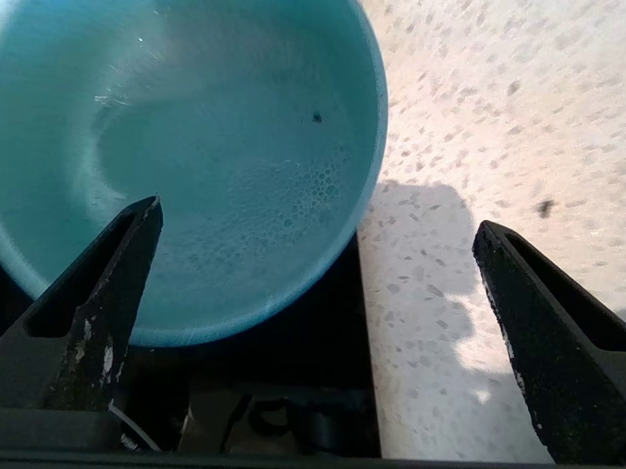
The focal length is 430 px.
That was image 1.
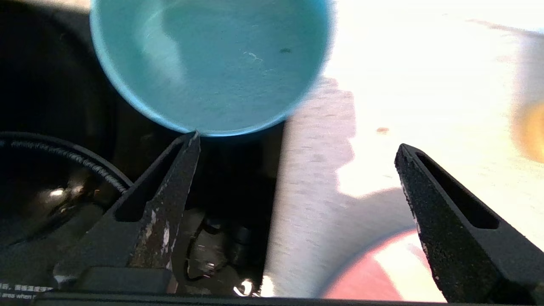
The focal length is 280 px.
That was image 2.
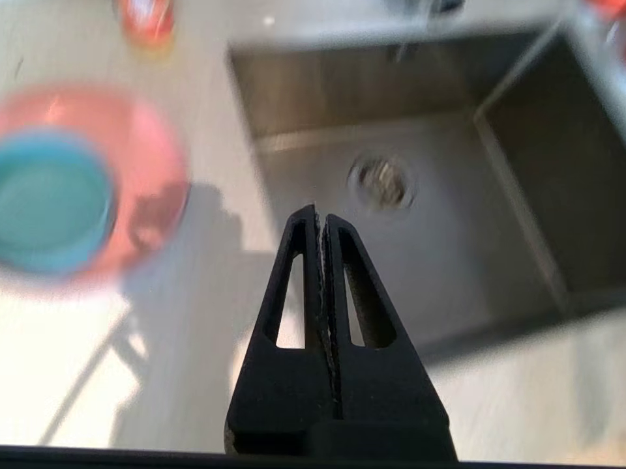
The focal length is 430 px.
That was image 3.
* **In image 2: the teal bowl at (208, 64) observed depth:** 17.9 cm
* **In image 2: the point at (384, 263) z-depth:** 19.4 cm
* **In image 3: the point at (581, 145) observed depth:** 66.1 cm
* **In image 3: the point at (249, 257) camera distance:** 39.9 cm
